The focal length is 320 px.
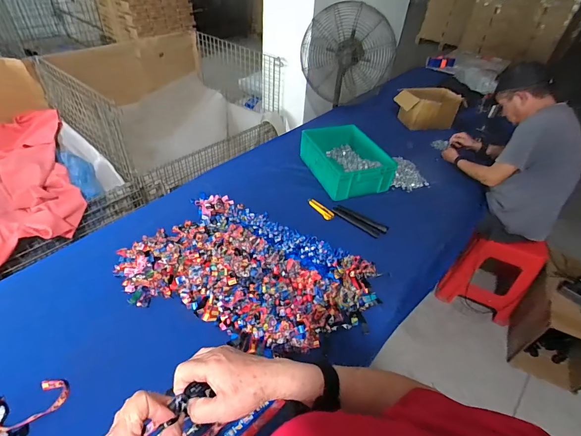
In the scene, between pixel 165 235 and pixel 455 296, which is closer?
pixel 165 235

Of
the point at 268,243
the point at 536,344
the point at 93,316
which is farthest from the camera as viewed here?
the point at 536,344

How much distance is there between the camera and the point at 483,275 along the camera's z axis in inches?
81.14

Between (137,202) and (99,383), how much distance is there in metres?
1.259

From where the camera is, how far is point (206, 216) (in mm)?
1286

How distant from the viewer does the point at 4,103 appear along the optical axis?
2.014m

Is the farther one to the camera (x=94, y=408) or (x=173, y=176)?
(x=173, y=176)

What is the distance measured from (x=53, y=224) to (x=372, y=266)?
1.465 metres

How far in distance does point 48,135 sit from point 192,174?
0.876m

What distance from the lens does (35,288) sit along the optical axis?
1.109m

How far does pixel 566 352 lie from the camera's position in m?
1.639

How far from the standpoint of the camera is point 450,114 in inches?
68.31

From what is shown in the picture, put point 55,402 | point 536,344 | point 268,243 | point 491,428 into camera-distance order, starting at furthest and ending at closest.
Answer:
1. point 536,344
2. point 268,243
3. point 55,402
4. point 491,428

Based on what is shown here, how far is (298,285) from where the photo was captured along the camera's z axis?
105.9 cm

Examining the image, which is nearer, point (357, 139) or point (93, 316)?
point (93, 316)

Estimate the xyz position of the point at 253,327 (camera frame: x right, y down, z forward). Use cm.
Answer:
(-10.5, 31.2, 92.7)

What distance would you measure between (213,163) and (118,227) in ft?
3.585

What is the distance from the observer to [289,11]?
203.1 cm

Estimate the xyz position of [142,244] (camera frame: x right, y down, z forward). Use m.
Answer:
(-0.524, 0.092, 1.146)

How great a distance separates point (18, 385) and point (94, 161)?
1.464 metres

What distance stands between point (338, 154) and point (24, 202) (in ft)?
5.377

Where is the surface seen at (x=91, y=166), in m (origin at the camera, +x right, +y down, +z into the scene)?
(-1.188, -0.306, 1.935)

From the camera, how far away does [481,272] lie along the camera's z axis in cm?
204.8
